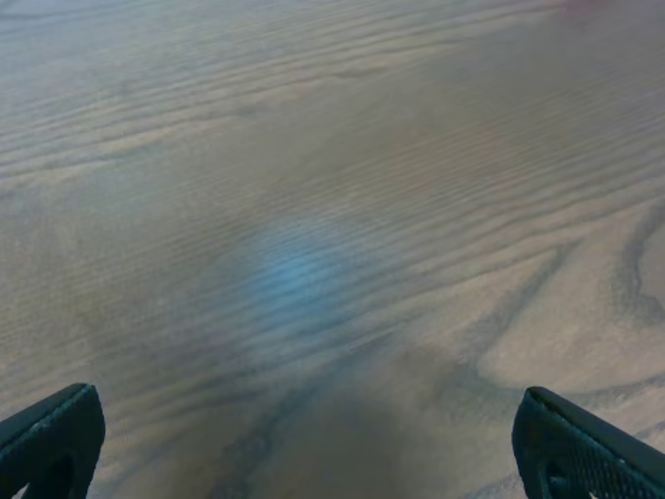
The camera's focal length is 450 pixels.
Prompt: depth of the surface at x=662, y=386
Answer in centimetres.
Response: ~20.1 cm

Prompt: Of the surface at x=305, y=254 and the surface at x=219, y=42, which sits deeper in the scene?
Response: the surface at x=219, y=42

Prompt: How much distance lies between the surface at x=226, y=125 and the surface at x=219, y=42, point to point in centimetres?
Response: ~10.3 cm

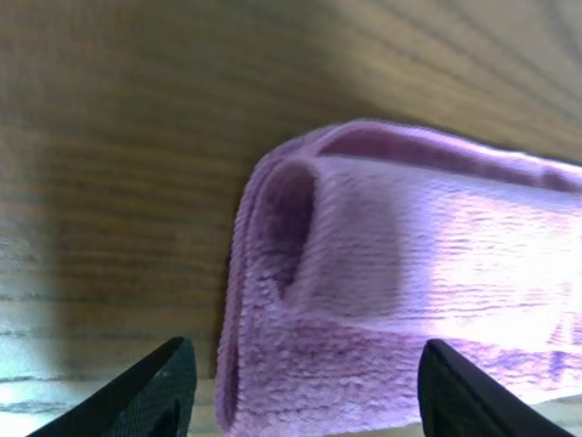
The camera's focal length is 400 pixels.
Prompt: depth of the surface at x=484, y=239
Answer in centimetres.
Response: ~14.9 cm

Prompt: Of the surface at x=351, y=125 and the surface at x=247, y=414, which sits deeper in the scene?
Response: the surface at x=351, y=125

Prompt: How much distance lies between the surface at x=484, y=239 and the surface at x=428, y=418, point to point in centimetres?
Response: ~8.5 cm

